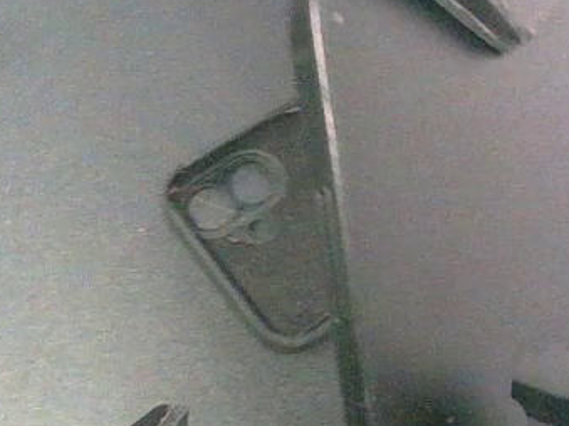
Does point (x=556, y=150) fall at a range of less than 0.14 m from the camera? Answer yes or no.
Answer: yes
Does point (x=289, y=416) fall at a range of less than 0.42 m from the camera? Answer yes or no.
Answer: yes
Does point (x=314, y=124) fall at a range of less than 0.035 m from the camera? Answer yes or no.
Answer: no
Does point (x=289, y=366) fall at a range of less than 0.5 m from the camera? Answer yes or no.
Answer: yes
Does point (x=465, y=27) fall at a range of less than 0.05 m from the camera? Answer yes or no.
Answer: no
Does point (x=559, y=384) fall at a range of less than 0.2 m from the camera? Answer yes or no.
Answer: yes
